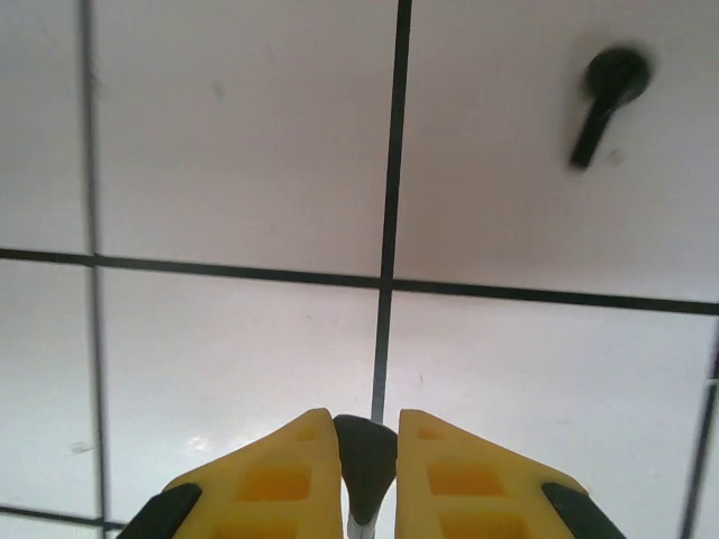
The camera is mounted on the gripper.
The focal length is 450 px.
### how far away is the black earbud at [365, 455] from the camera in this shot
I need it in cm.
Roughly 8.3 cm.

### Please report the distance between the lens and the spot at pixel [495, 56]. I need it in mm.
About 125 mm.

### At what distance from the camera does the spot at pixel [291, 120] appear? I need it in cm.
About 13.5 cm.

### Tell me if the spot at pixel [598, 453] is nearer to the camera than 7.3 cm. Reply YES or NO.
NO

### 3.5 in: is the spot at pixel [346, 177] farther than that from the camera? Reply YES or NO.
YES

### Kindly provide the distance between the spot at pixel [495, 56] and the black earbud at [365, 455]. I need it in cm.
Around 11.1 cm, point to point.

